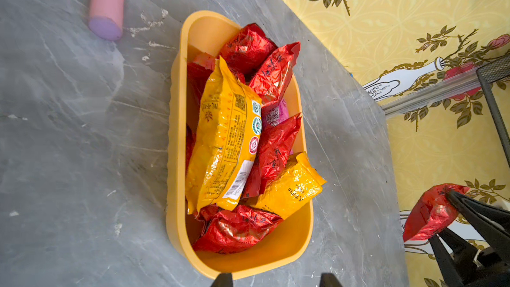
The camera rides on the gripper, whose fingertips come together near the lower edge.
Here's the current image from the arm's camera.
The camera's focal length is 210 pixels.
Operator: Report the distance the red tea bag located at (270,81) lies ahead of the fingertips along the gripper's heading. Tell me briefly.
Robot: 18.6 cm along the approach axis.
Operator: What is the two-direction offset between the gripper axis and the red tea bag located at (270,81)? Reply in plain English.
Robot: Needs 0.2 cm left and 5.7 cm up to point at the red tea bag located at (270,81).
